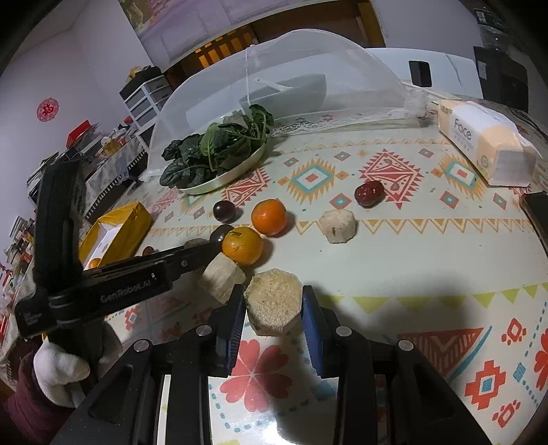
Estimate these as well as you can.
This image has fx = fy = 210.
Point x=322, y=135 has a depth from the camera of 29.9 cm.
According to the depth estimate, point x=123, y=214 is 33.6 cm from the camera.
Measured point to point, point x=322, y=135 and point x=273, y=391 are 33.2 cm apart.
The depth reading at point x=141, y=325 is 17.8 cm.
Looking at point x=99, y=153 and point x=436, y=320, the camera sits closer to point x=436, y=320.
